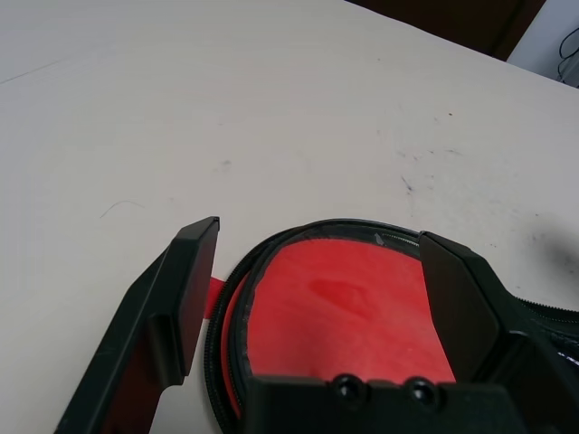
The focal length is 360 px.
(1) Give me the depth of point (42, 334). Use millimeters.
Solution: Its depth is about 182 mm.
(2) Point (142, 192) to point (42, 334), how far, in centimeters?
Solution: Around 10.7 cm.
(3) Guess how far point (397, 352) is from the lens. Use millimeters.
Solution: 206 mm, roughly.
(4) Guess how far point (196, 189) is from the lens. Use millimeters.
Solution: Around 263 mm.
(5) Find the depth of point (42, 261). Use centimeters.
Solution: About 20.6 cm.
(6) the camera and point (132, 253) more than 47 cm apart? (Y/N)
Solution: N
